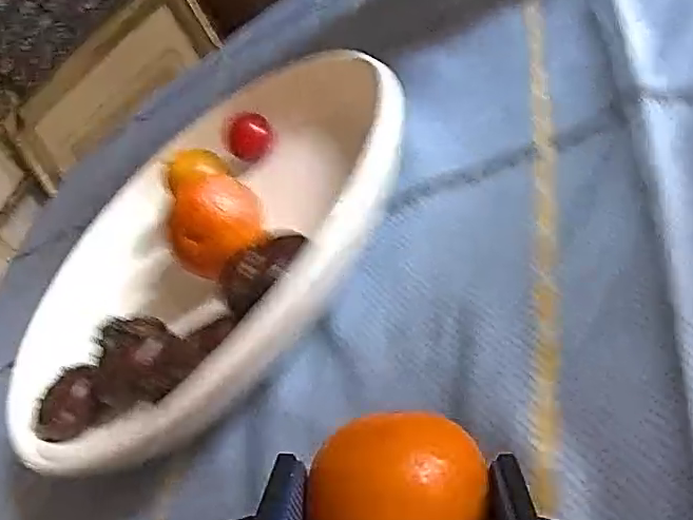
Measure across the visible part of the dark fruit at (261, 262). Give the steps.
Real span ≈ 3.6 cm
Edge pixels: (224, 299), (291, 233)
Span in pixels = √((291 - 224)² + (299 - 233)²) = 94 px
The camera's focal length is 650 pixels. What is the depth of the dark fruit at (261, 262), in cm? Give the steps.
Distance = focal length · real span / span in pixels = 650 · 3.6 / 94 = 24.9 cm
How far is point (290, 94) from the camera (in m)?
0.35
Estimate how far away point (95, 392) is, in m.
0.27
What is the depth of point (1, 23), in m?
1.29
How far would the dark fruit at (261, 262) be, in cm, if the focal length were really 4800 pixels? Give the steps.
Distance = focal length · real span / span in pixels = 4800 · 3.6 / 94 = 183.8 cm
